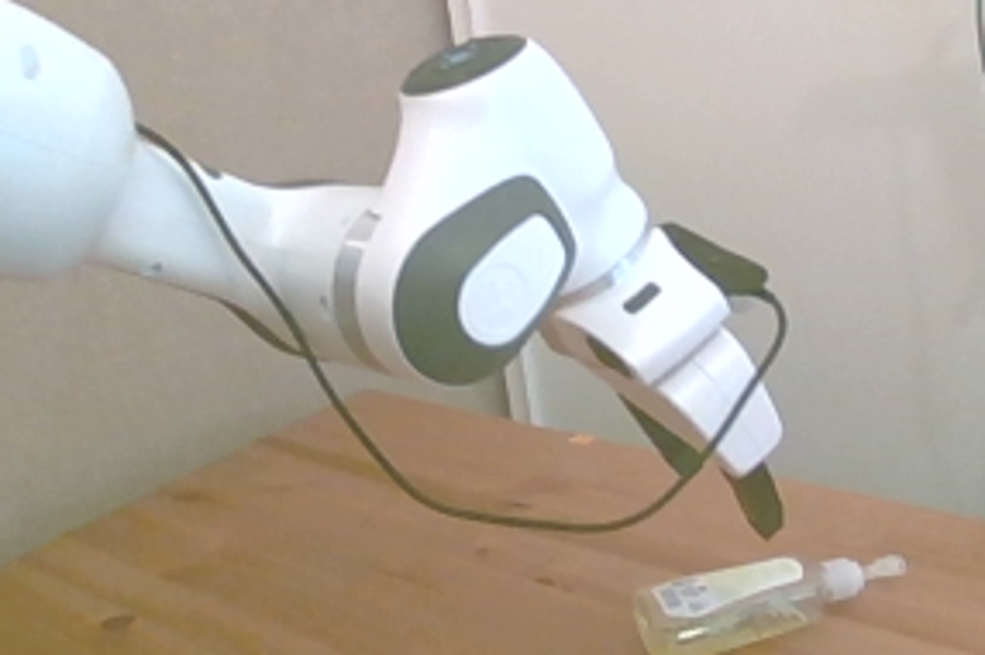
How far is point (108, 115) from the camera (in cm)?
51.9
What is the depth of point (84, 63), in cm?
51.4
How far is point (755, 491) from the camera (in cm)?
78.8
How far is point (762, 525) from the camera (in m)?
0.81
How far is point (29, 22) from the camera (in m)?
0.50
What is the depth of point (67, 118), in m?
0.50
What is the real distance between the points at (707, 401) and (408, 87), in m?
0.22
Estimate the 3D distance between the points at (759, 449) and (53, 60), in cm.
40.2
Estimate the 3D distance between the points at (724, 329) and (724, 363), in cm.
1.9
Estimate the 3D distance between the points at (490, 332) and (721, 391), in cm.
13.3
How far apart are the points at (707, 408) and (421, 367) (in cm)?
15.4
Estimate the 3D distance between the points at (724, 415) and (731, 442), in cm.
1.6
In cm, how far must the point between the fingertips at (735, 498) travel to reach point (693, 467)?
4.1
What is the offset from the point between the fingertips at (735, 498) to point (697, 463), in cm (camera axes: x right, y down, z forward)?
-2.1, -1.6, 3.1
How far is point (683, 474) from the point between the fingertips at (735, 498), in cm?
4.2
